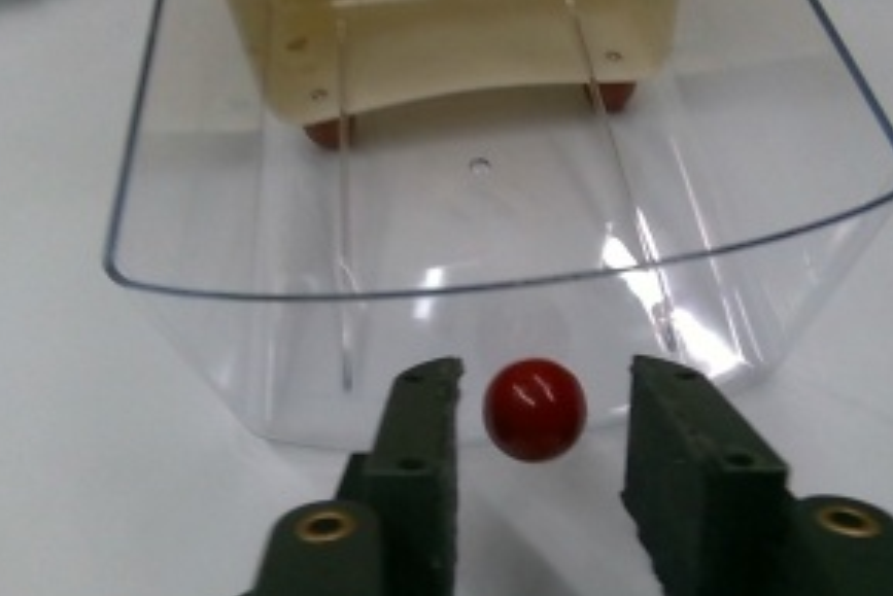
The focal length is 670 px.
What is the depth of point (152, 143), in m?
0.120
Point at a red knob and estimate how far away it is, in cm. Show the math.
Position in the image: (533, 409)
Edge pixels: (483, 410), (585, 410)
Apparent span = 585 − 483 = 102 px
Physical span ≈ 1.4 cm
Depth = focal length × physical span / apparent span = 670 × 1.4 / 102 = 9.2 cm
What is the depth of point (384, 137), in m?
0.222
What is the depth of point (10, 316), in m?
0.180
